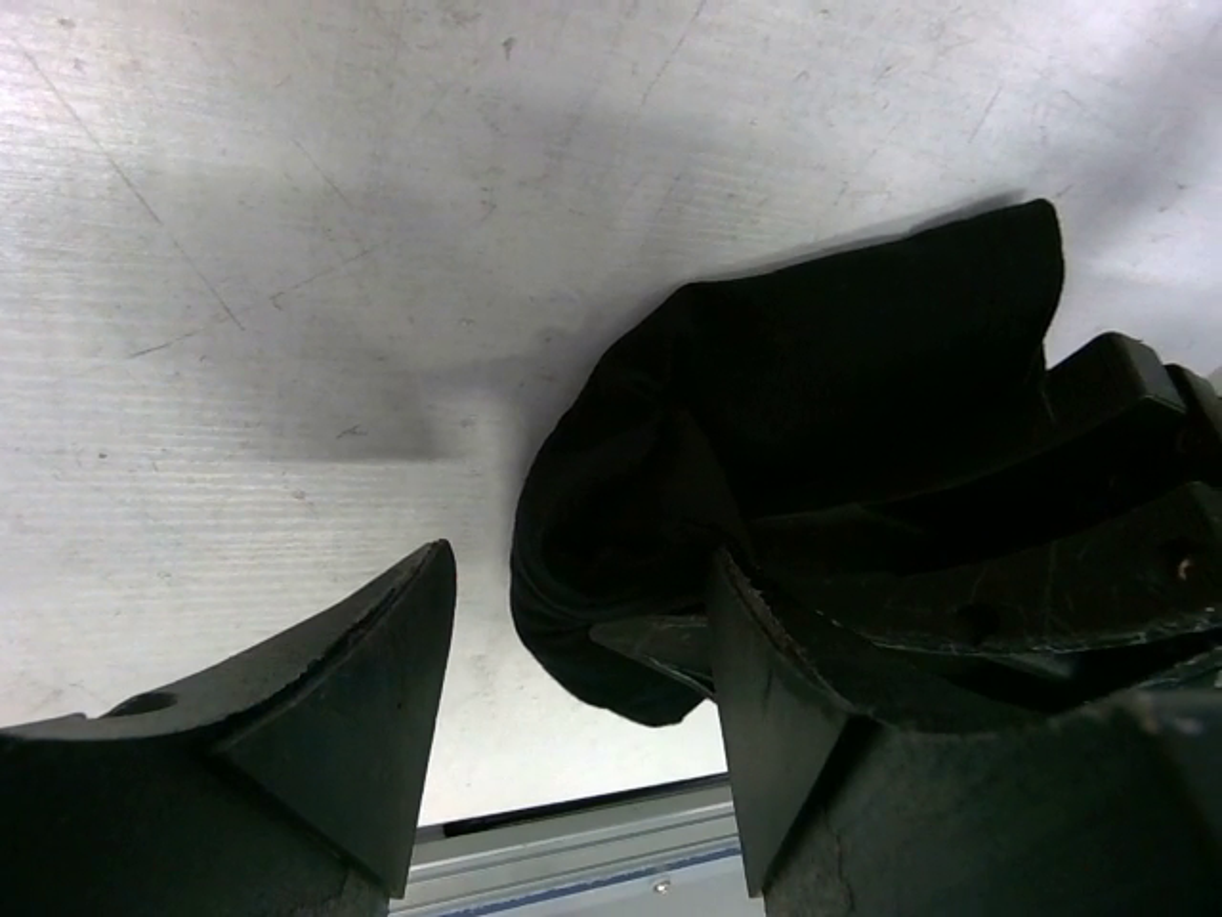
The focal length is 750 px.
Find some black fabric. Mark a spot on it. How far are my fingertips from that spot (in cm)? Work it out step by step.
Where the fingertips would meet: at (581, 553), depth ≈ 14.9 cm
Black fabric: at (816, 383), depth ≈ 17.4 cm
Ahead = object depth − fingertip depth = 17.4 − 14.9 = 2.5 cm
Right of the fingertips ≈ 5.3 cm
Down from the fingertips ≈ -3.7 cm
Straight-line distance = √(ahead² + right² + down²) = √(2.5² + 5.3² + (-3.7)²) = 6.9 cm
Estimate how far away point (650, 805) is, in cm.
34.9
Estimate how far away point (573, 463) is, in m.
0.159
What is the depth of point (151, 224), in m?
0.118
